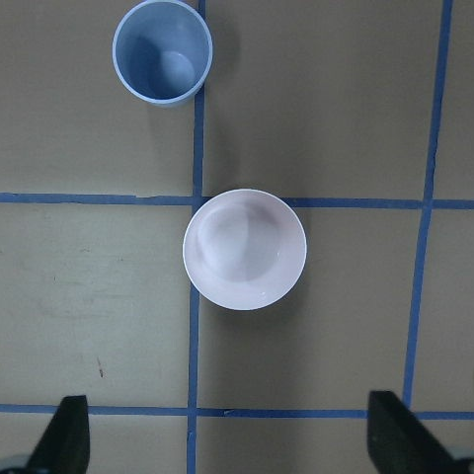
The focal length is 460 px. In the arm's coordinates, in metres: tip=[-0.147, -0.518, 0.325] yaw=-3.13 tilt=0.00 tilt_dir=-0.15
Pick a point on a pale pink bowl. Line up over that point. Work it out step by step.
Pale pink bowl: pixel (244, 249)
Going straight down, the gripper lands at: (204, 258)
Gap right in the picture ≈ 0.043 m
Gap up in the picture ≈ 0.009 m
Picture right, in the arm's axes = (cos(yaw), sin(yaw)) = (cos(-3.13), sin(-3.13)) = (-1.000, -0.012)
Picture up, in the arm's axes = (-sin(yaw), cos(yaw)) = (0.012, -1.000)
Move = gap right × picture right + gap up × picture up = 0.043 × (-1.000, -0.012) + 0.009 × (0.012, -1.000) = (-0.043, -0.010) m
New position = tip + move = (-0.147, -0.518) + (-0.043, -0.010) = (-0.190, -0.528) m
Length of the move = √((-0.043)² + (-0.010)²) = 0.044 m
Already lined up (within 0.02 m)? 0.044 ≥ 0.02, so no
